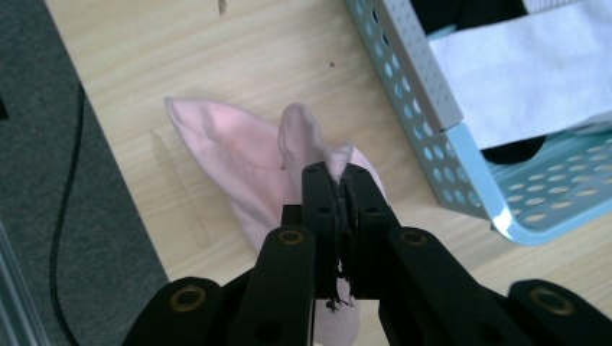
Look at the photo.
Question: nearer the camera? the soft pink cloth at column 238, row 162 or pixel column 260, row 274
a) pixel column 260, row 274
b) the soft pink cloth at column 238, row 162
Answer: a

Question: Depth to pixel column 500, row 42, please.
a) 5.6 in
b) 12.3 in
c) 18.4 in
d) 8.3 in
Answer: d

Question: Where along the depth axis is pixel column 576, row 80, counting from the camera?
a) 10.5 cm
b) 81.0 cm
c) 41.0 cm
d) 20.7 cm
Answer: d

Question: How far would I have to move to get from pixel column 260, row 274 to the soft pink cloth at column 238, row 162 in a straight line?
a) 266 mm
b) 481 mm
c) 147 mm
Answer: c

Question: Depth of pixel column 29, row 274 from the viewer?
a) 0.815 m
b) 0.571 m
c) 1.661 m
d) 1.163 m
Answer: a

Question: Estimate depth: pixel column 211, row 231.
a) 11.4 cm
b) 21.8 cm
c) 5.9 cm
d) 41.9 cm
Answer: b

